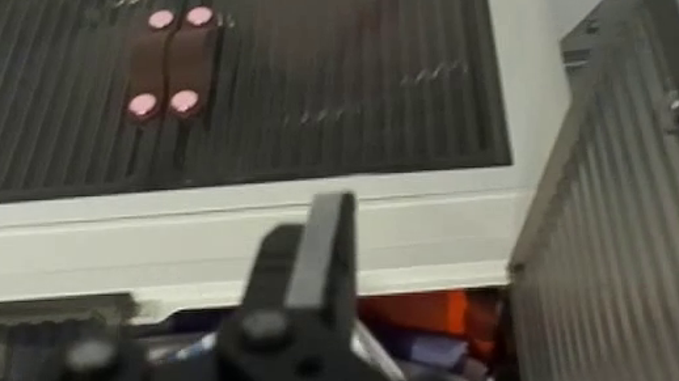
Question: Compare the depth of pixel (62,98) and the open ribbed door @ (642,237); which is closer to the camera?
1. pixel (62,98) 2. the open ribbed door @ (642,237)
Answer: 2.

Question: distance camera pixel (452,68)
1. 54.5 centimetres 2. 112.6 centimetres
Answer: 1.

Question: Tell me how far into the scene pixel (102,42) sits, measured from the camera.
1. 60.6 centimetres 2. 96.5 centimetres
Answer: 1.

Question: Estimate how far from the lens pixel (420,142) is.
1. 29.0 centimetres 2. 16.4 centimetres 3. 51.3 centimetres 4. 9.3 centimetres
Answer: 3.

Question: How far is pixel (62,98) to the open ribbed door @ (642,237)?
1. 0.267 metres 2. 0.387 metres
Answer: 2.

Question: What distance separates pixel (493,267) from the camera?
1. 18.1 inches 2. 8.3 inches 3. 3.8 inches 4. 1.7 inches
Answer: 1.

